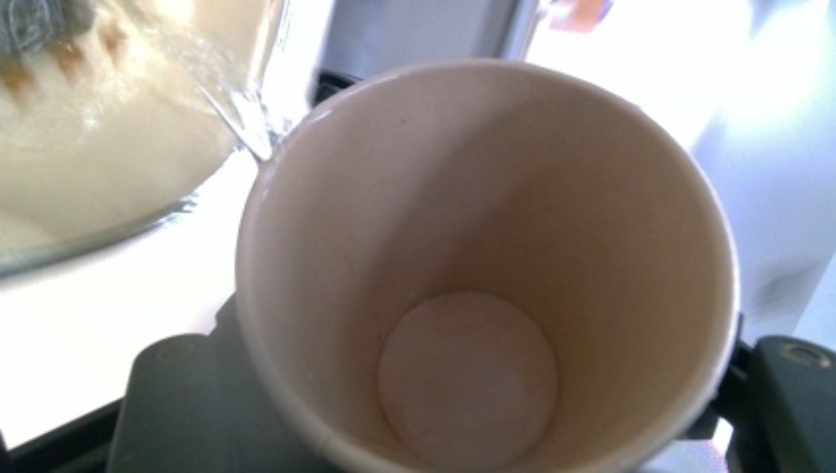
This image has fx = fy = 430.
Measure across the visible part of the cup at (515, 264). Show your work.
Physical size: about 7.9 cm
Endpoints: (237, 267), (734, 263)
Apparent size = sqrt((734 - 237)^2 + (267 - 263)^2) = 497 px
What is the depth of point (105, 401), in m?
0.254
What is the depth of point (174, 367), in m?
0.063
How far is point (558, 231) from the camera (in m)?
0.121
